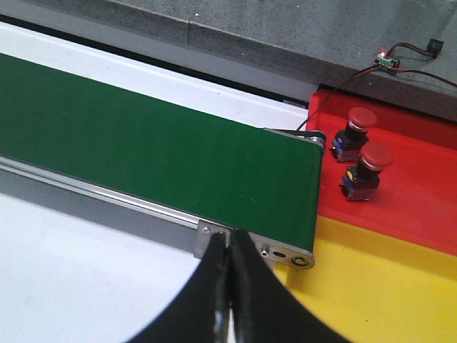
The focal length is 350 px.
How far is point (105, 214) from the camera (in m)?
0.400
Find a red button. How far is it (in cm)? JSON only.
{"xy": [376, 155], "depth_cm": 41.6}
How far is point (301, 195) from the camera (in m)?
0.369
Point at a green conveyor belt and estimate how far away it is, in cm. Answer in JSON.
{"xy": [207, 166], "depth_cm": 37.8}
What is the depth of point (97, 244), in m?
0.374
